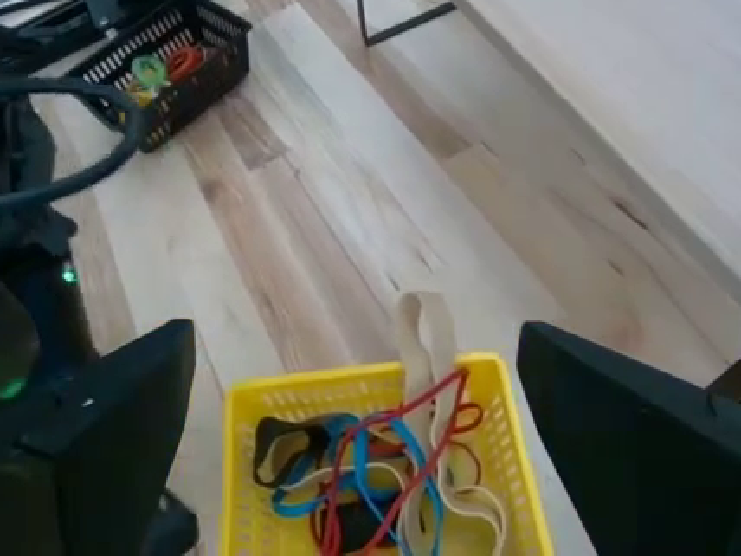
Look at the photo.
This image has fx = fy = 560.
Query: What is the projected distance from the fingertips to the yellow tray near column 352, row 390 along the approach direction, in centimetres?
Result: 17.3 centimetres
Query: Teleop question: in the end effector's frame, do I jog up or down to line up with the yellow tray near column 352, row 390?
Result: down
